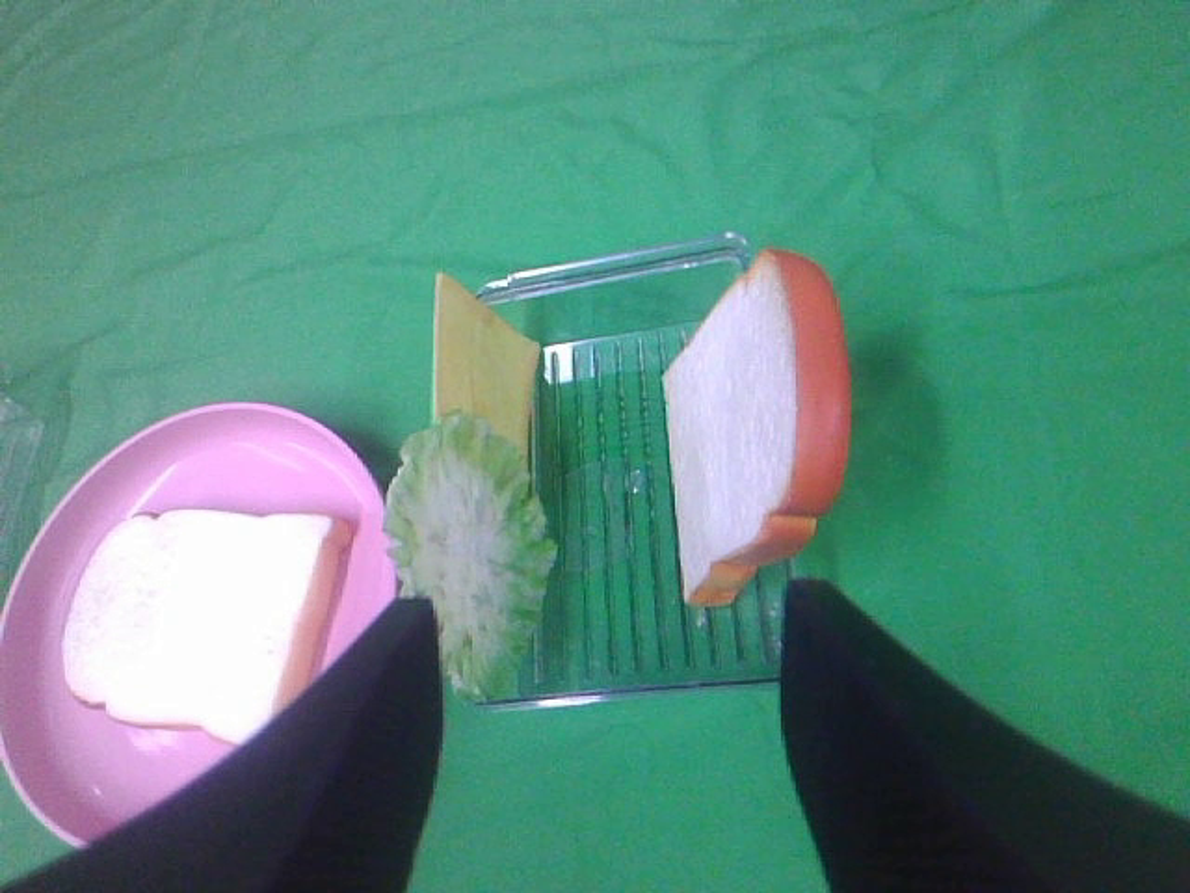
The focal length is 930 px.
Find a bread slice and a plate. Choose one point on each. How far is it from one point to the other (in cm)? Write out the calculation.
Bread slice: pixel (757, 389), depth: about 32.7 cm
Plate: pixel (84, 771), depth: about 42.7 cm
Difference across the image: about 33.7 cm
Depth difference = 42.7 - 32.7 = 10.0 cm
Distance = sqrt(difference across the image^2 + depth difference^2) = sqrt(33.7^2 + 10.0^2) = 35.2 cm
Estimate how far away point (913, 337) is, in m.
0.428
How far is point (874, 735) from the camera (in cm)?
8.7
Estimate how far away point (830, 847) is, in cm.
10.2
